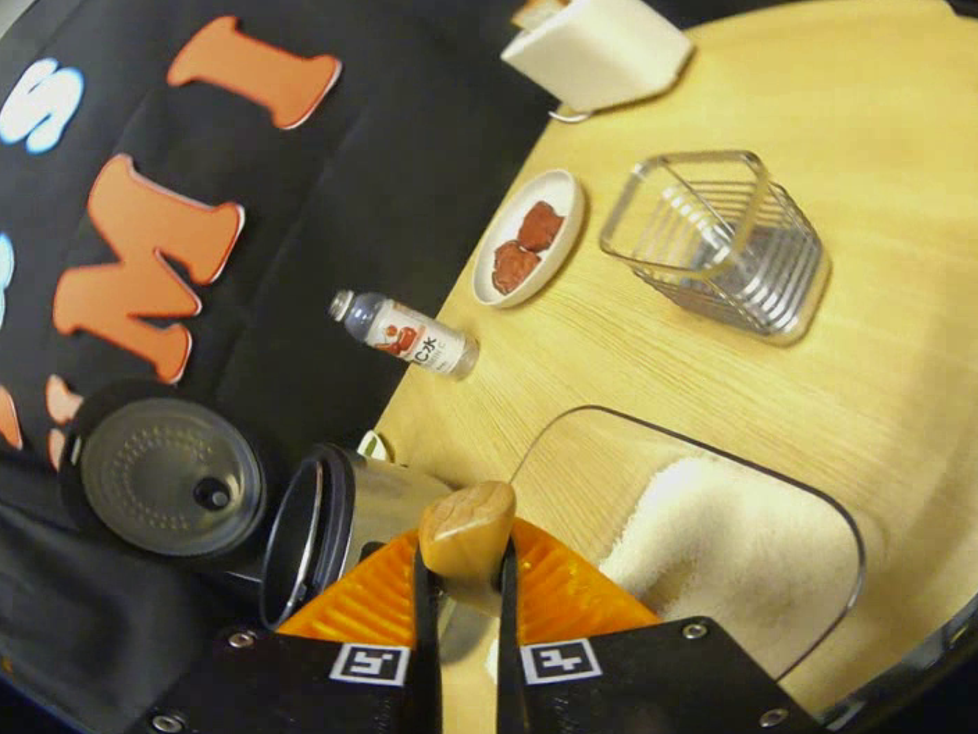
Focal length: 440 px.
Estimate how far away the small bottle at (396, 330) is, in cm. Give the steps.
Physical size ≈ 19.0 cm
Edge pixels: (333, 301), (472, 365)
Size in the image = √((472 − 333)² + (365 − 301)²) = 153 px
Depth = focal length × physical size / size in the image = 440 × 19.0 / 153 = 54.6 cm
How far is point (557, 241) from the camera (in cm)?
45.7
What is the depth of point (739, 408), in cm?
21.9
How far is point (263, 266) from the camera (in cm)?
68.6
